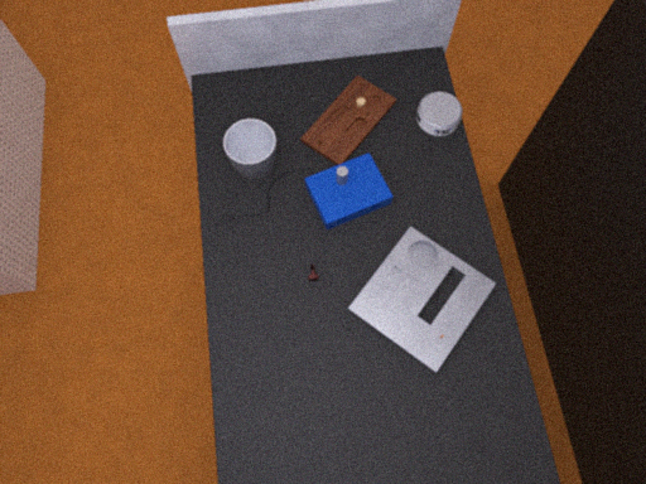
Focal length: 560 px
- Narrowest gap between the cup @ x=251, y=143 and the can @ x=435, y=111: 28.8 cm
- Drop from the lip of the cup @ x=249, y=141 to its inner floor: 7.6 cm
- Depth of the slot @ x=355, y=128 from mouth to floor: 0.8 cm
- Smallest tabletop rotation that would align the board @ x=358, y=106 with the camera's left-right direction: 53 deg
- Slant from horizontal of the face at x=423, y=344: 0 deg
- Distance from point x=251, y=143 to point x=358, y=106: 22.6 cm
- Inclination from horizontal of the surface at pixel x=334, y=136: 1 deg
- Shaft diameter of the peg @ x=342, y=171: 2.0 cm
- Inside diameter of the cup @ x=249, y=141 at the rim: 8.8 cm
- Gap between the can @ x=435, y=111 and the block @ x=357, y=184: 12.9 cm
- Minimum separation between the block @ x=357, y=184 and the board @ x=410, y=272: 6.2 cm
